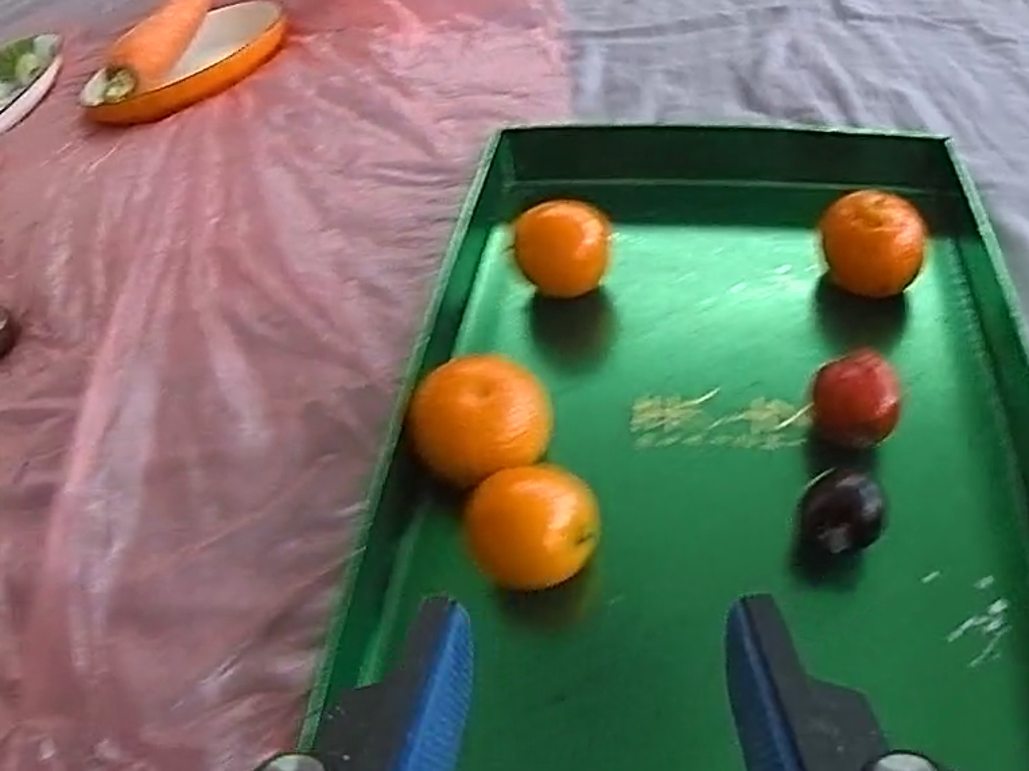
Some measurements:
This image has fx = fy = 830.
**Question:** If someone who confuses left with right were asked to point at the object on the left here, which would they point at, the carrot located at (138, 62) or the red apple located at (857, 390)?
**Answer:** the red apple

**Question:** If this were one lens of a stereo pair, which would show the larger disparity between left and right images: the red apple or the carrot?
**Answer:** the red apple

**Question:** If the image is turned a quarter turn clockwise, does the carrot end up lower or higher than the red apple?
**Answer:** higher

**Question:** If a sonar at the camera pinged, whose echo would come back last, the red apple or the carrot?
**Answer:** the carrot

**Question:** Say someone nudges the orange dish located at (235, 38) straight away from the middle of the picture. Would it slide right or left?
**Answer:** left

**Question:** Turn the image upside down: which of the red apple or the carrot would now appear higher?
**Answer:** the red apple

